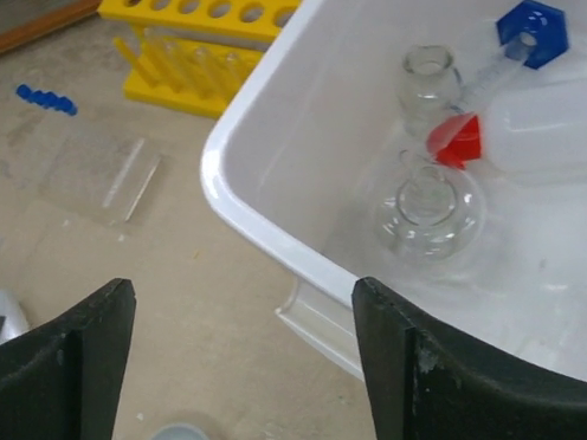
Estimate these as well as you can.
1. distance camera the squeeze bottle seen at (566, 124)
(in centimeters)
36.5
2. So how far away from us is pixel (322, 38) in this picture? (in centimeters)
30.3
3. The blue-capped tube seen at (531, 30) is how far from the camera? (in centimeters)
40.5
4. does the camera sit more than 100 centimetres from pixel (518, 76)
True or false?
False.
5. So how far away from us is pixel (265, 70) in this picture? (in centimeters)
28.0
